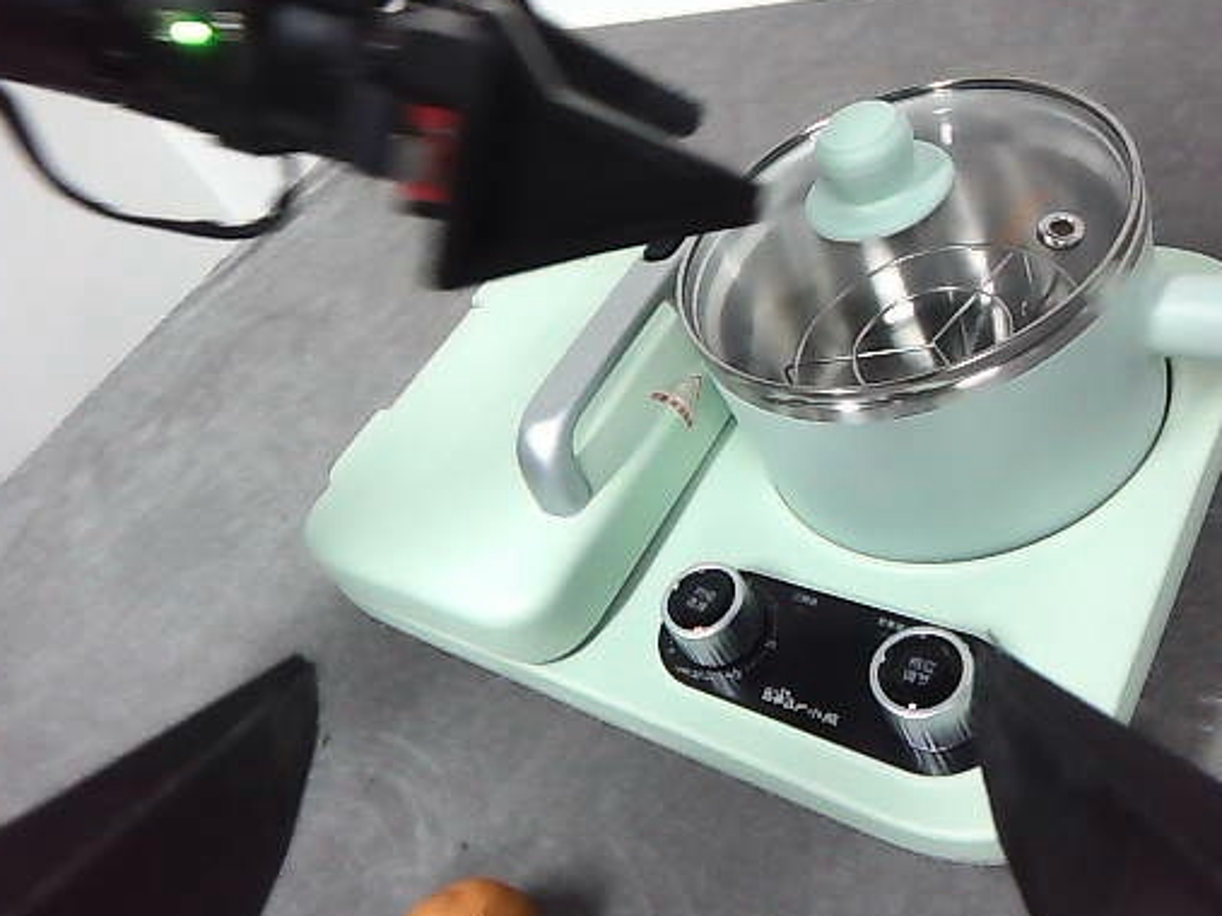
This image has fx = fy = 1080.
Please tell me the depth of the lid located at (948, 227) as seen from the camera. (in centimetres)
Approximately 35.8 cm.
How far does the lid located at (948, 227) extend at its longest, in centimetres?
Approximately 15.2 cm.
